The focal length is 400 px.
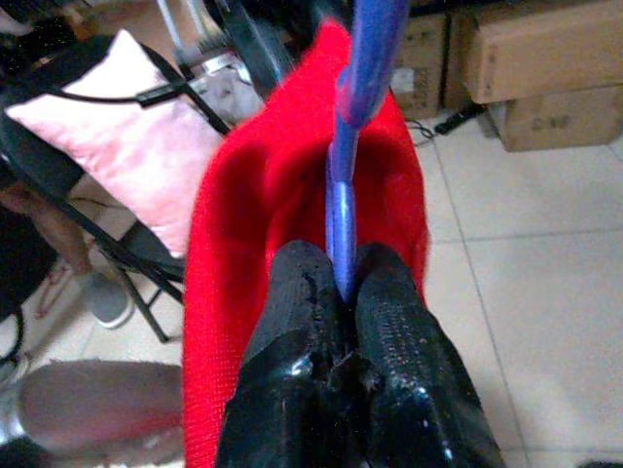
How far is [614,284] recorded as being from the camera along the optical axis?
90.3cm

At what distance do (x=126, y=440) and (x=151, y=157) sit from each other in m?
0.522

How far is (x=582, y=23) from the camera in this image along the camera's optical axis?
0.981 meters

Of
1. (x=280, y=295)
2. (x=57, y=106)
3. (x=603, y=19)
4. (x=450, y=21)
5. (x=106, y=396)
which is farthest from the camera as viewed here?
(x=450, y=21)

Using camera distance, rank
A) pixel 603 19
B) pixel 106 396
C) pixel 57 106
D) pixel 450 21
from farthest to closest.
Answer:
pixel 450 21 > pixel 603 19 > pixel 57 106 > pixel 106 396

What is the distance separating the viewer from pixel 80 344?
1172 millimetres

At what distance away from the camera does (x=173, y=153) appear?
2.504ft

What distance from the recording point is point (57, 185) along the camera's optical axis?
0.720 m

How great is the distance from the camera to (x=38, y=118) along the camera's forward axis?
0.668m

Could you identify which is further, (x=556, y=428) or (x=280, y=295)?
(x=556, y=428)

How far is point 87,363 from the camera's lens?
0.361 metres

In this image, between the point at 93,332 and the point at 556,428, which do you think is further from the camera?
the point at 93,332

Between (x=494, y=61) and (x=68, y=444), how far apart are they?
1.214 metres

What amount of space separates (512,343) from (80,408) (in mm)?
839

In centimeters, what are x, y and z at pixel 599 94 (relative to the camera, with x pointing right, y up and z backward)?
(80.5, 37.8, -109.2)

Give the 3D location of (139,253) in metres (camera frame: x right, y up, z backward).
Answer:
(-0.362, -0.051, -0.828)

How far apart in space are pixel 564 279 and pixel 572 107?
1.741ft

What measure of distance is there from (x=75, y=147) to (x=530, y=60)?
111.9 centimetres

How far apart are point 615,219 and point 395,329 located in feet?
4.008

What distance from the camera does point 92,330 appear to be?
120.1 cm

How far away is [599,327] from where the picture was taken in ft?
2.797

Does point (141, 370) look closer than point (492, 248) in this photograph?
Yes

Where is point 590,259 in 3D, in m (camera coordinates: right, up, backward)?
(0.679, -0.073, -0.949)
